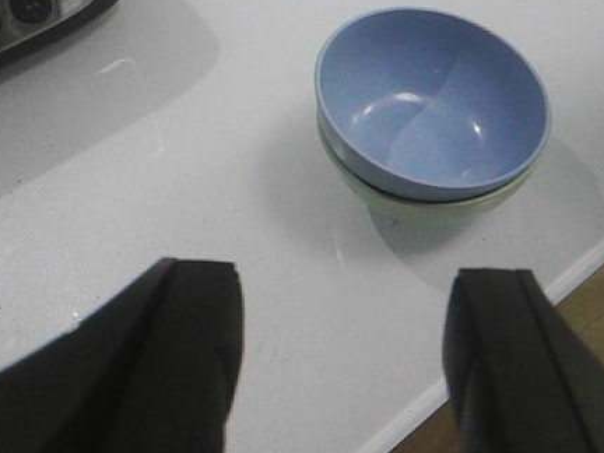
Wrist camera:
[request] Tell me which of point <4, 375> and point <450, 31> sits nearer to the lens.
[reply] Point <4, 375>.
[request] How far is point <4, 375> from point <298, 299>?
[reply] 12.4 inches.
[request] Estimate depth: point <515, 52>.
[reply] 15.5 inches.
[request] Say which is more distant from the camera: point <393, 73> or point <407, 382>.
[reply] Point <393, 73>.
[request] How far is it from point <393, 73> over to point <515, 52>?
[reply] 3.0 inches.
